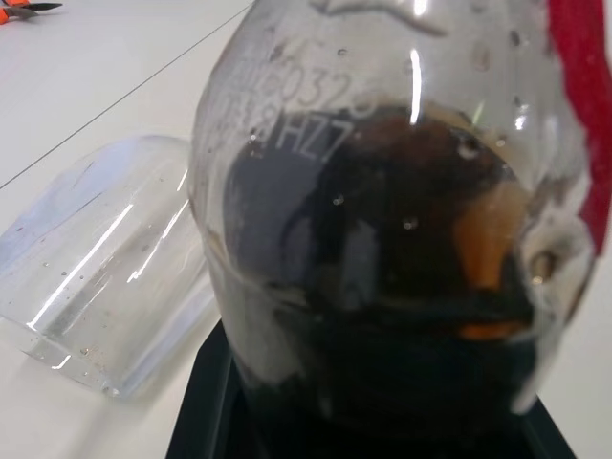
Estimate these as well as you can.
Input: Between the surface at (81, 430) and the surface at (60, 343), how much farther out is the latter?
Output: 2.4 cm
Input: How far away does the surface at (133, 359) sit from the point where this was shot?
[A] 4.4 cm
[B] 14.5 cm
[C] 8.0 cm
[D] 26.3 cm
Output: B
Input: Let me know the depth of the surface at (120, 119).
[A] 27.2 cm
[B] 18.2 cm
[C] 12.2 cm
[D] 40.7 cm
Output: A
